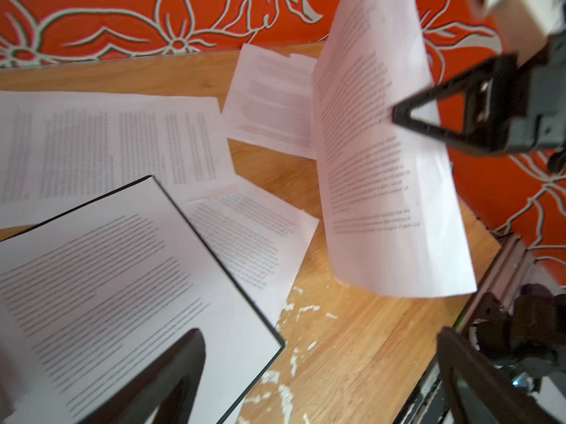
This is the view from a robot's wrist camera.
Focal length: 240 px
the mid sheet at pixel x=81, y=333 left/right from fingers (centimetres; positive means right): -25.3
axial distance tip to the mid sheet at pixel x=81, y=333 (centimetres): 11.2
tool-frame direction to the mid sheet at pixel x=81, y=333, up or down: down
